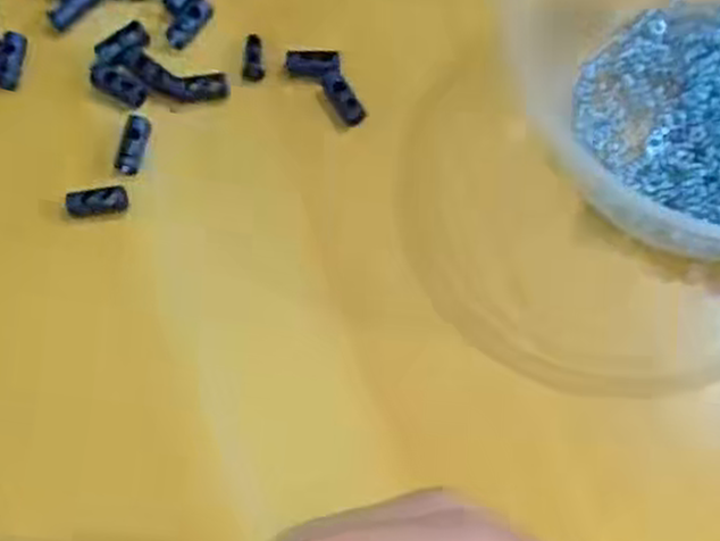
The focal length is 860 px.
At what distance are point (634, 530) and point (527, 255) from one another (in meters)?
0.09

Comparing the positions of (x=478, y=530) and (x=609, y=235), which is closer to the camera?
(x=478, y=530)

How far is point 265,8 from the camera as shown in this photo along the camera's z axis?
313 mm

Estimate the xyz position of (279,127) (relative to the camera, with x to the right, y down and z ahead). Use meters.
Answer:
(-0.025, -0.046, 0.296)

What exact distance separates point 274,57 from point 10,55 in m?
0.09

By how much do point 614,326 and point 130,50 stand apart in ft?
0.61

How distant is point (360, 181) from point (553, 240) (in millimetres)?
66

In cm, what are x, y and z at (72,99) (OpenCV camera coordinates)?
(-9.4, -5.5, 30.6)

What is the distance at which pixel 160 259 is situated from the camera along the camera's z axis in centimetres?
27.9

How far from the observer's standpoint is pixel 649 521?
0.783 ft

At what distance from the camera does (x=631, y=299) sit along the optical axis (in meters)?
0.27

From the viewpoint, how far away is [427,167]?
0.29 m

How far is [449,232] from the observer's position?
28.2cm

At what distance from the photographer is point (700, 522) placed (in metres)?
0.24

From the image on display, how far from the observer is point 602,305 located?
0.27 m

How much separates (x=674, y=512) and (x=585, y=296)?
2.86 inches

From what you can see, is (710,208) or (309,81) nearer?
(710,208)

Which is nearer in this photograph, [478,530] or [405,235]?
[478,530]

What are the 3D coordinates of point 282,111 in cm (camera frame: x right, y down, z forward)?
(-2.4, -5.1, 29.8)

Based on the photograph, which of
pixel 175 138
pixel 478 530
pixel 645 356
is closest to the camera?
pixel 478 530

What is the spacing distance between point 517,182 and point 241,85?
0.321ft

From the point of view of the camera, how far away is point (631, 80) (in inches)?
11.35

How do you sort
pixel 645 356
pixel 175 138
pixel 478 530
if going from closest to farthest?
pixel 478 530 < pixel 645 356 < pixel 175 138
